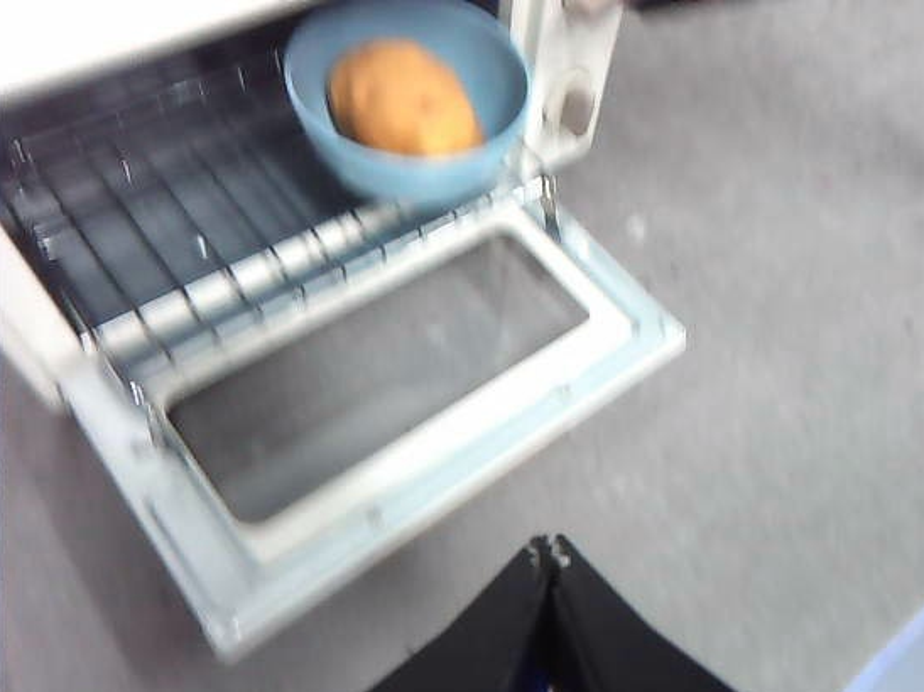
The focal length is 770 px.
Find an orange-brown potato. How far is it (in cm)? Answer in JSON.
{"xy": [397, 100], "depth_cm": 38.9}
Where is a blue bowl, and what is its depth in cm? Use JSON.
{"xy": [462, 34], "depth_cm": 40.6}
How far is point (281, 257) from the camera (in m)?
0.426
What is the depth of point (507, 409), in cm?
41.5
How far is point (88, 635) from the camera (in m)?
0.369
